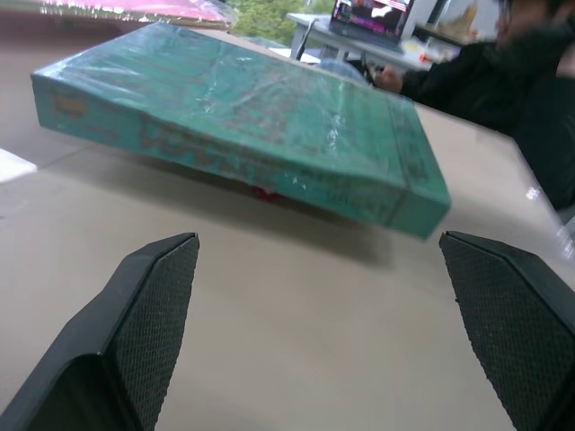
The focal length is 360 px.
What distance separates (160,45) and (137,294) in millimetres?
284

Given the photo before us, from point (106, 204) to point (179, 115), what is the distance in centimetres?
6.6

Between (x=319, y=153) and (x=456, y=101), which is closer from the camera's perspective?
(x=319, y=153)

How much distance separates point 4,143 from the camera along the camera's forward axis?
0.216 metres

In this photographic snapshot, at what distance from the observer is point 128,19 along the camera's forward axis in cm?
31.7

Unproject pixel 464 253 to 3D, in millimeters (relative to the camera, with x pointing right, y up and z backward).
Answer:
(45, -9, -89)

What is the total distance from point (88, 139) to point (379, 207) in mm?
177

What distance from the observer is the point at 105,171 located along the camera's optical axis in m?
0.224

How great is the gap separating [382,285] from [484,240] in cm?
13.6

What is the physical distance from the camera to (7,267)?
0.152 metres

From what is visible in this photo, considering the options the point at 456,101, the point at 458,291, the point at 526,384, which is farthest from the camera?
the point at 456,101

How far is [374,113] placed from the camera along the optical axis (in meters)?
0.304

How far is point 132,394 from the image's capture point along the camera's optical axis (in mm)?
61

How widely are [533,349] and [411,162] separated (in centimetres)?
18.6

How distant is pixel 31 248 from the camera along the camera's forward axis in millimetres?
164

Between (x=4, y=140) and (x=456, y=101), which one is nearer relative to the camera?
(x=4, y=140)

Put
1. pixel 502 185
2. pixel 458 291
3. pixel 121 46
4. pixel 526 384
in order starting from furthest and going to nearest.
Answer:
pixel 502 185
pixel 121 46
pixel 458 291
pixel 526 384

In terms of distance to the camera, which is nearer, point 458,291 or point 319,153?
point 458,291

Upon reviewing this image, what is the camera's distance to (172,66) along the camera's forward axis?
0.255 meters

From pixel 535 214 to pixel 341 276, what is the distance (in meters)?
0.299

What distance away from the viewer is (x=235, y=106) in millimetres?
234

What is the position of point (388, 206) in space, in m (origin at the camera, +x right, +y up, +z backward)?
(0.059, 0.007, -0.210)

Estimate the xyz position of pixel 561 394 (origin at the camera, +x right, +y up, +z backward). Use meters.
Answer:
(0.047, -0.031, -0.061)
